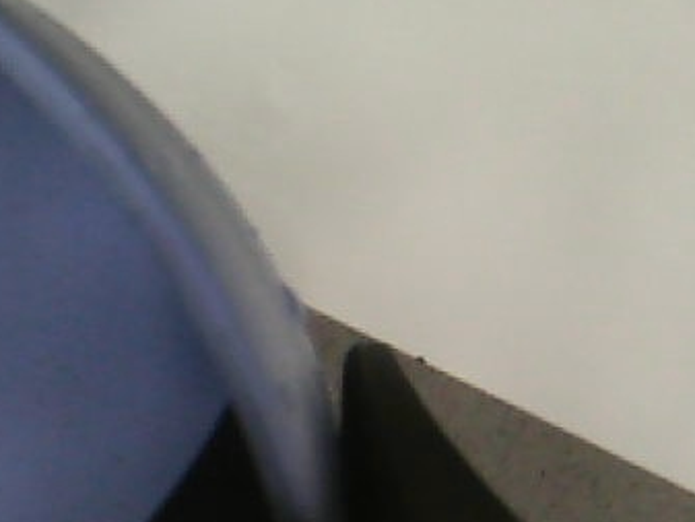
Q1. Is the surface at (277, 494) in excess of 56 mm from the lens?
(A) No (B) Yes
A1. (B)

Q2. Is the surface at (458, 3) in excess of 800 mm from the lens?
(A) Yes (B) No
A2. (B)

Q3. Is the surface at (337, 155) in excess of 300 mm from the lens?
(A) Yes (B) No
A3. (A)

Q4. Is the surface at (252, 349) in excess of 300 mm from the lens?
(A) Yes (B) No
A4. (B)

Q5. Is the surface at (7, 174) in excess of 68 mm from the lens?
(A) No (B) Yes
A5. (B)

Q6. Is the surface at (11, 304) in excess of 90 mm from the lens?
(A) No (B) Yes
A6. (B)

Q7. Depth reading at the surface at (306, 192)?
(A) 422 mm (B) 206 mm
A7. (A)

